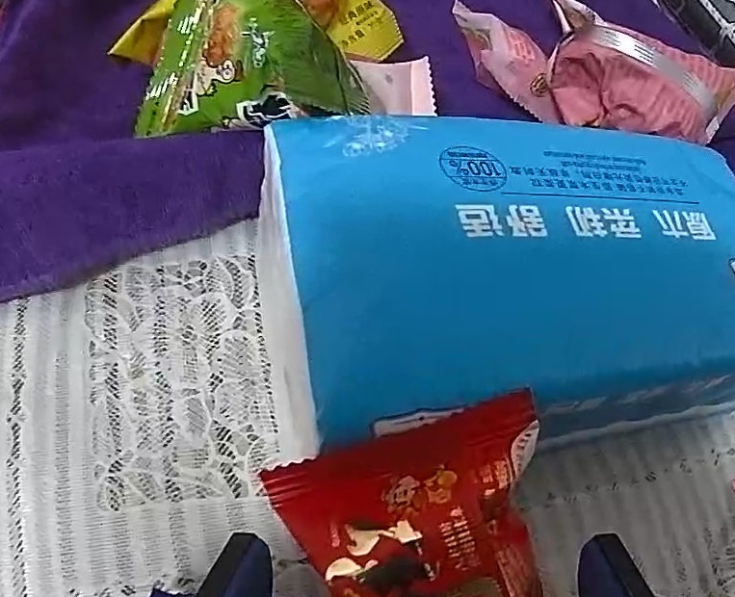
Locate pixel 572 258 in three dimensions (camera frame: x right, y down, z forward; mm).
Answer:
(46, -10, 129)

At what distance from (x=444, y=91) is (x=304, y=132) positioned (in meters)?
0.13

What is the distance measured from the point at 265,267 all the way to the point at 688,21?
0.32m

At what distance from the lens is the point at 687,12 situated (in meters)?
0.30

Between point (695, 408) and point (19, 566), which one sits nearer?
point (19, 566)

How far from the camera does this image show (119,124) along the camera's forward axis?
0.20m

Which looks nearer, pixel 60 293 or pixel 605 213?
pixel 605 213

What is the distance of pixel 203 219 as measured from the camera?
18.1cm

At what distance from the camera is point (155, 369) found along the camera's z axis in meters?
0.16

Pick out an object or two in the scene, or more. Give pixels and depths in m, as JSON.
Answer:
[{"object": "purple towel", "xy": [34, 177], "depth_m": 0.152}, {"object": "blue tissue pack", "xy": [535, 293], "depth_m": 0.122}, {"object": "red snack packet", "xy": [438, 591], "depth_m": 0.090}]

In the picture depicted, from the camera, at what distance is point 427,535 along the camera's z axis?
0.312 feet

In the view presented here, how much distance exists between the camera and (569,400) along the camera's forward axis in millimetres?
116

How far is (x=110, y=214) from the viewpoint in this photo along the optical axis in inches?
6.44

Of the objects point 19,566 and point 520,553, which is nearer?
point 520,553

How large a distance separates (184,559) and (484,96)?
0.713ft

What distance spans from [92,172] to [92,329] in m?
0.05

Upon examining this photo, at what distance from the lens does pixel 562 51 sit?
0.22m

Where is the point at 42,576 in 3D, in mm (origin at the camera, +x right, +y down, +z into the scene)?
(-86, 67, 124)
